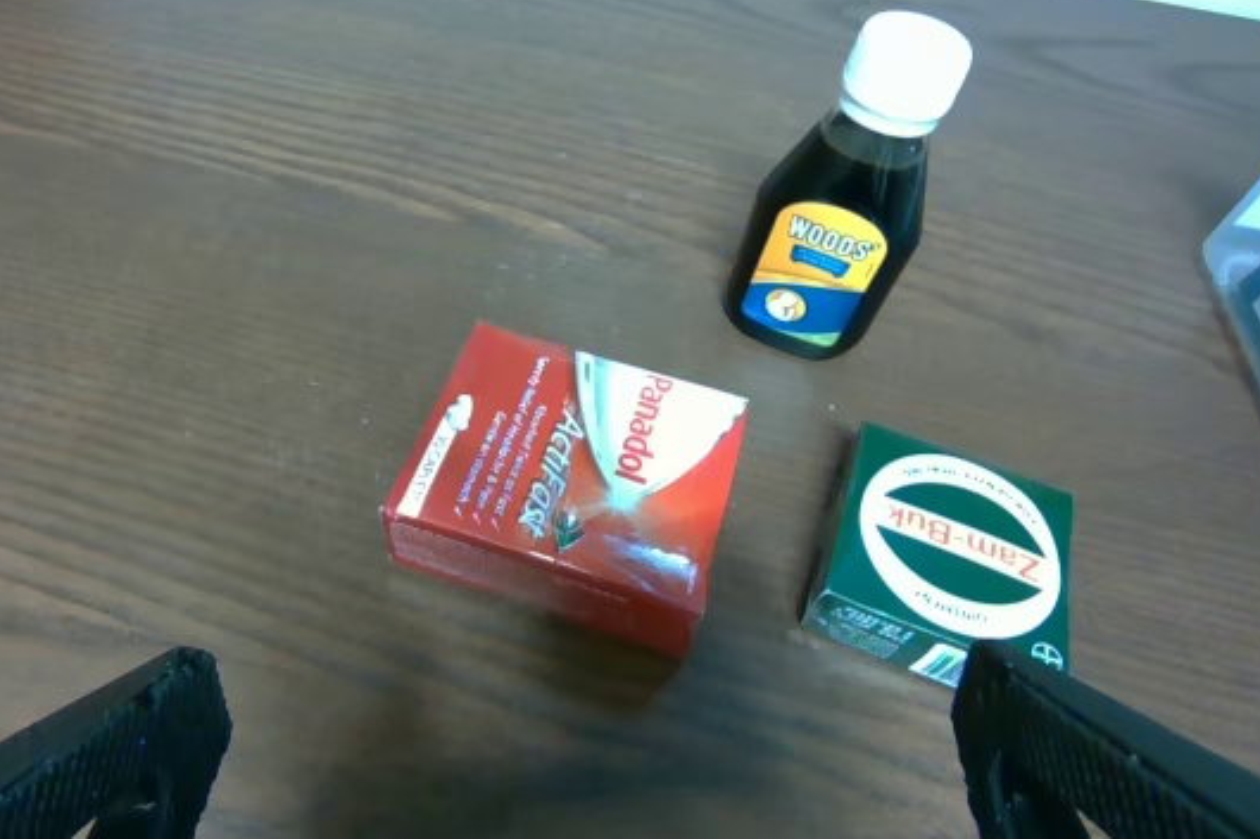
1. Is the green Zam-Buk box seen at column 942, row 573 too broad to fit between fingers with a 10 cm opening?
No.
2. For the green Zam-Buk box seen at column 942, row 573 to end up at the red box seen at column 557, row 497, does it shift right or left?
Left.
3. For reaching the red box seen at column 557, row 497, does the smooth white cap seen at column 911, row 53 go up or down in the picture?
Down.
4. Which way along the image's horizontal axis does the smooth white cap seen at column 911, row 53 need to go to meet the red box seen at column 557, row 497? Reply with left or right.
Left.
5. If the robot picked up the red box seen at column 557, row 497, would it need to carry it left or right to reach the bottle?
Right.
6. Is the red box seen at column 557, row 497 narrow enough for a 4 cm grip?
No.
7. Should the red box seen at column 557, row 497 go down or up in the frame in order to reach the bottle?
Up.
